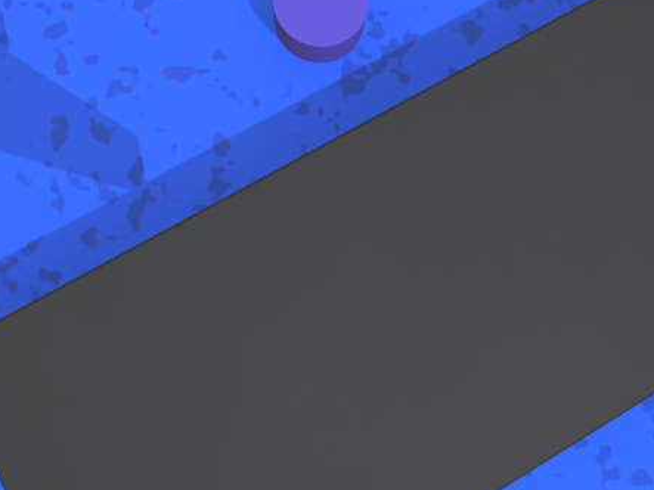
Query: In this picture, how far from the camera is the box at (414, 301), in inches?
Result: Looks like 8.3in.
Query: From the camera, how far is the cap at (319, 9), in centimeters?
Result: 22.6cm.
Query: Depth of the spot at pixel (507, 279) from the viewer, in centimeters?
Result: Close to 21.2cm.
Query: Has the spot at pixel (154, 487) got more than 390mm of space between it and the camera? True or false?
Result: false
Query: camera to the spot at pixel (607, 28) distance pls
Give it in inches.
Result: Somewhere near 8.6in.
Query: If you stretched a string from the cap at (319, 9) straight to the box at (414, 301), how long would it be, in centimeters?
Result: Close to 8.1cm.
